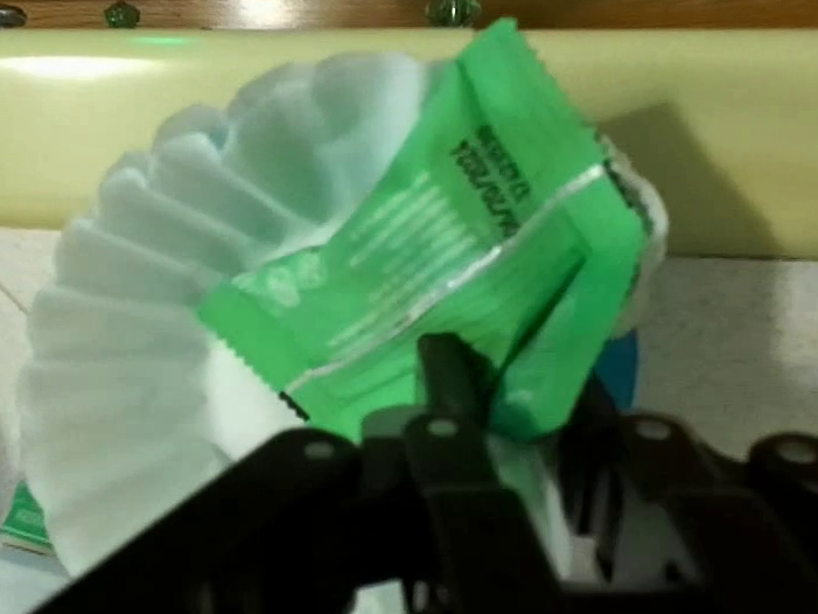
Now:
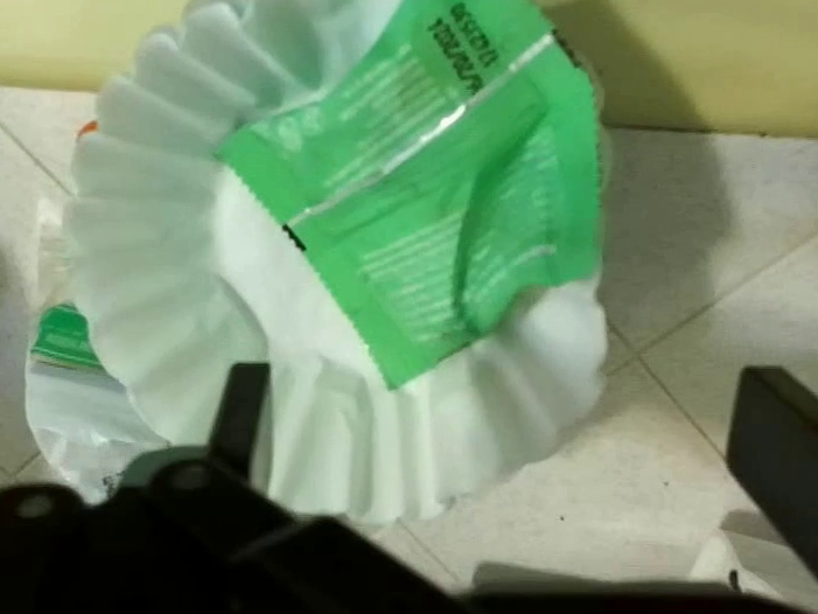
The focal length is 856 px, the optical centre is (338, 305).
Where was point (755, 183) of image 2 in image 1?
out of view
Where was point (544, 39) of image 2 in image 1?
[591, 169]
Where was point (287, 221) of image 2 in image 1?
[284, 386]
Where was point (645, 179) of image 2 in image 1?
[727, 318]
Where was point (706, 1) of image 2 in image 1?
[789, 110]
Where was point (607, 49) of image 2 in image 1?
[671, 169]
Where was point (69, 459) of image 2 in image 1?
out of view
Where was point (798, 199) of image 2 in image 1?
out of view
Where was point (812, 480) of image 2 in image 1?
on the gripper
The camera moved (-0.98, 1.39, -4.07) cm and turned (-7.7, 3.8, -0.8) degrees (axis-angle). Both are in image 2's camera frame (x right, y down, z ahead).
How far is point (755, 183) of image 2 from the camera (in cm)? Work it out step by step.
Match in image 1: out of view, so can't triangulate
Depth by eye ≈ 26.3 cm
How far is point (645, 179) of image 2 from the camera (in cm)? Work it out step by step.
Match in image 1: (727, 318)
Lens distortion: small
Corrected for the turn = (727, 318) rotated by (7.7, -3.8, 0.8) degrees = (663, 209)
Disparity in y = 209 − 179 = 30 px
Pixels from centre = 209 − 305 = -96 px
Depth = (focal length × move down − pixels from centre × move ahead) ÷ disparity = (856 × 1.39 − (-96) × (-4.07)) ÷ 30 = (1189.84 − 390.72) ÷ 30 = 799.12 ÷ 30 = 26.6 cm
